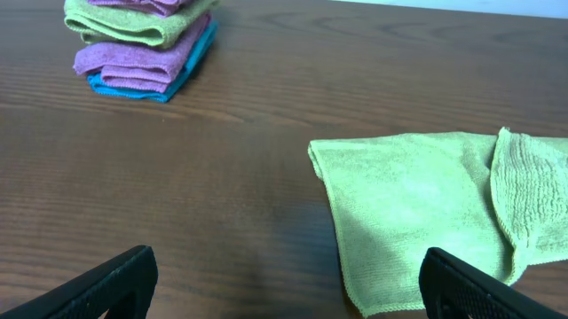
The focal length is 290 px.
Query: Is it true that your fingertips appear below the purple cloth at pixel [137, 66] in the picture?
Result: Yes.
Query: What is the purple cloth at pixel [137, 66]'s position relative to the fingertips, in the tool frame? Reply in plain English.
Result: The arm brings its fingertips to the purple cloth at pixel [137, 66] by translating the gripper 15.7cm to the left, 2.8cm up and 24.2cm forward.
